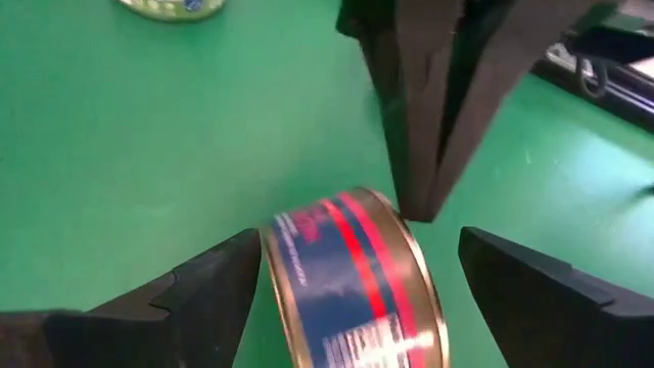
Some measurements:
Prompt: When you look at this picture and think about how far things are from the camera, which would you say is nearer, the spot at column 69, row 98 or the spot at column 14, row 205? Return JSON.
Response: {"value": "spot at column 14, row 205"}

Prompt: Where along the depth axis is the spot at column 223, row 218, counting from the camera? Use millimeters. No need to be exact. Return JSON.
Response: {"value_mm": 181}

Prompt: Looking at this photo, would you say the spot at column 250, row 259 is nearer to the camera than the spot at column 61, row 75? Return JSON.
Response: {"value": true}

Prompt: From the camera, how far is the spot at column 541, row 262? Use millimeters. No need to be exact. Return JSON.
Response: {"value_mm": 78}

